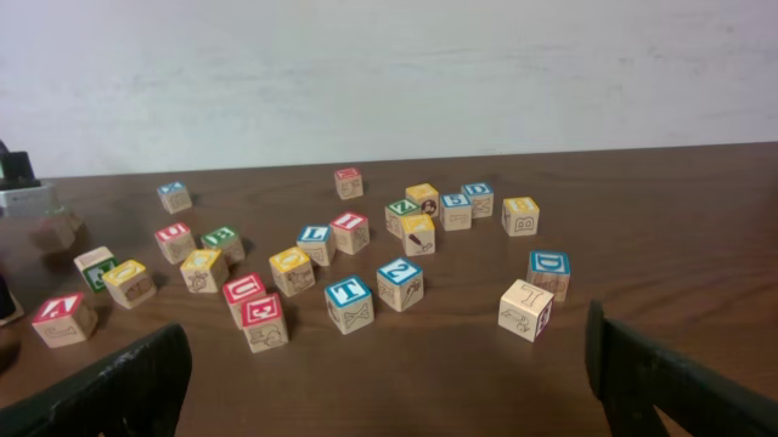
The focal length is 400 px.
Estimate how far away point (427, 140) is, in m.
0.608
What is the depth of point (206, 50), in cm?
55.3
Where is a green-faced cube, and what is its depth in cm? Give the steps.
Location: (404, 208)
Edges: (387, 230), (409, 201)
Apparent size = √((409 - 387)² + (230 - 201)²) = 36 px
True size ≈ 4.1 cm
Distance from the camera = focal length · true size / apparent size = 400 · 4.1 / 36 = 45.6 cm
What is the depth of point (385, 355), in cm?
30.3
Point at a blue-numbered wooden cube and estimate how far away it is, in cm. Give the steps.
Location: (550, 262)
Edges: (528, 272), (569, 278)
Apparent size = √((569 - 528)² + (278 - 272)²) = 41 px
True size ≈ 3.2 cm
Distance from the camera = focal length · true size / apparent size = 400 · 3.2 / 41 = 31.2 cm
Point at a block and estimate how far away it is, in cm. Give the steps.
Location: (349, 299)
Edges: (340, 282), (360, 326)
Apparent size = √((360 - 340)² + (326 - 282)²) = 48 px
True size ≈ 4.0 cm
Distance from the camera = focal length · true size / apparent size = 400 · 4.0 / 48 = 33.3 cm
